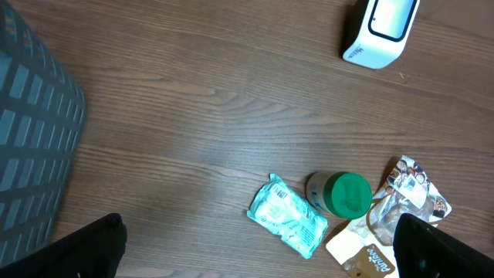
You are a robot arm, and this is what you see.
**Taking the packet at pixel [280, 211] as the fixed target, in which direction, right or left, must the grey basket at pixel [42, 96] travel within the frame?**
Right

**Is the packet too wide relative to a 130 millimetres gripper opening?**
No

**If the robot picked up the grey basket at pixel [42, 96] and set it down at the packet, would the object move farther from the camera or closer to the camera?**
Farther

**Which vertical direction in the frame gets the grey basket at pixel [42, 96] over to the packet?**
Down

